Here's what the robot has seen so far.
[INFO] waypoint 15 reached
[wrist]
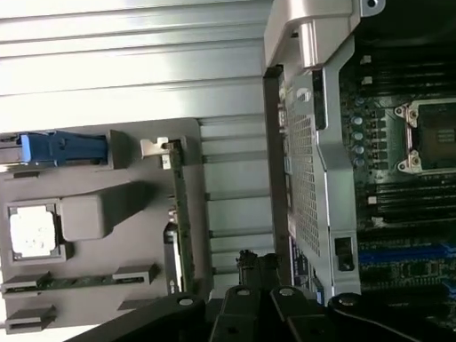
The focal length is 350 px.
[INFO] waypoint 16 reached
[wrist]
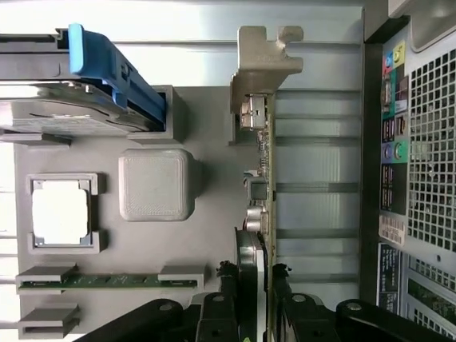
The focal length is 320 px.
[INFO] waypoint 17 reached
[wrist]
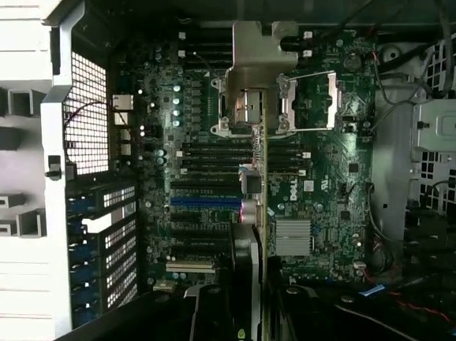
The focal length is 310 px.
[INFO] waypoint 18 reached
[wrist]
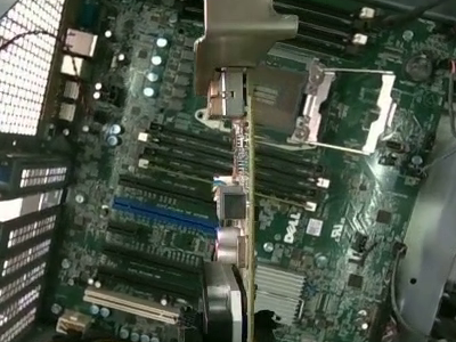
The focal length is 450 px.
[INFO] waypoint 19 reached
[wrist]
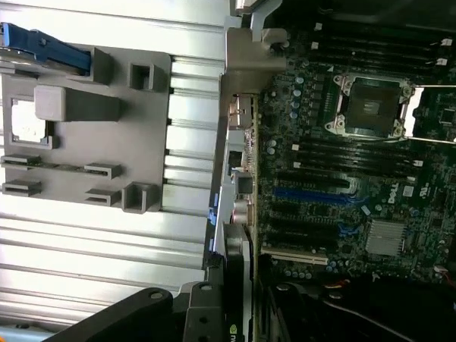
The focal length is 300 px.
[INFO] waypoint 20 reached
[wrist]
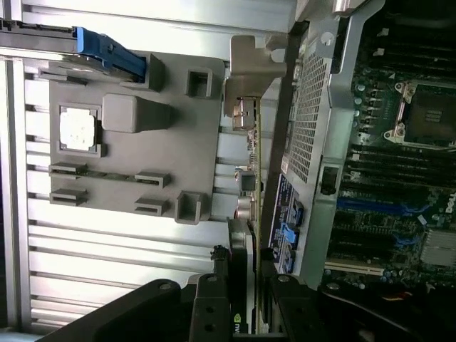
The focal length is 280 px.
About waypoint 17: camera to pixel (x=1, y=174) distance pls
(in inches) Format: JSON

{"estimate_in": 16.4}

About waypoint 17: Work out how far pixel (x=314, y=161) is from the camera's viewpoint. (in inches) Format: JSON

{"estimate_in": 14.8}

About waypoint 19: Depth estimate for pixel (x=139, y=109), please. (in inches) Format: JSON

{"estimate_in": 15.2}

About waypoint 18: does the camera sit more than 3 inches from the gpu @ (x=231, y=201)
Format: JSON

{"estimate": true}

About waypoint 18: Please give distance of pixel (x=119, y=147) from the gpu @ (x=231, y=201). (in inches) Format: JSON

{"estimate_in": 9.6}

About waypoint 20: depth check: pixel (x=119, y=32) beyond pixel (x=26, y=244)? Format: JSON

{"estimate": false}

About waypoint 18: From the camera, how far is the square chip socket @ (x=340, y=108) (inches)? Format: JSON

{"estimate_in": 14.8}

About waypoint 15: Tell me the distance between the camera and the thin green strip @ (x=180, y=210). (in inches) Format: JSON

{"estimate_in": 11.8}

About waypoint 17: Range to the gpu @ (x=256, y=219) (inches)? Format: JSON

{"estimate_in": 6.0}

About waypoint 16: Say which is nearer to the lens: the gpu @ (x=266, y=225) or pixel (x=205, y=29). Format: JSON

{"estimate": "gpu @ (x=266, y=225)"}

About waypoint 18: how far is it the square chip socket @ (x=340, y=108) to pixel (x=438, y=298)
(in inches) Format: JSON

{"estimate_in": 7.4}

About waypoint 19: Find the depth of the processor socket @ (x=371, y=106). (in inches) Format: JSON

{"estimate_in": 14.2}

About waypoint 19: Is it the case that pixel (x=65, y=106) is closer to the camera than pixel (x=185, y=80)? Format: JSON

{"estimate": true}

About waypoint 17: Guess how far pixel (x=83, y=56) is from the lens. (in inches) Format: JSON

{"estimate_in": 11.4}

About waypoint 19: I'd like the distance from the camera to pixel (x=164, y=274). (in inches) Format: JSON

{"estimate_in": 16.9}

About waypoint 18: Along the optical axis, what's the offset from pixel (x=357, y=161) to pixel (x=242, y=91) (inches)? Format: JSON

{"estimate_in": -9.3}

